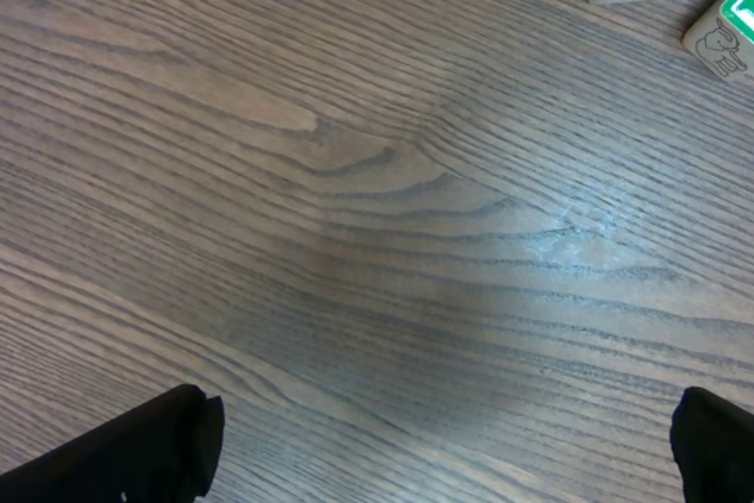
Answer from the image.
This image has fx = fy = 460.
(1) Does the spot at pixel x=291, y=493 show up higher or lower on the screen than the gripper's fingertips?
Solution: lower
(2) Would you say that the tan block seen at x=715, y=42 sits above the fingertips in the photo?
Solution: yes
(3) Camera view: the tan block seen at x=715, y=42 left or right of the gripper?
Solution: right
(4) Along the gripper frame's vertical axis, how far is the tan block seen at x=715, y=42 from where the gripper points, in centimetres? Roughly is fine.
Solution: up: 7
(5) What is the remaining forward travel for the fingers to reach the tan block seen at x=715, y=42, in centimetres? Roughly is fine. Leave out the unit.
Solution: 14
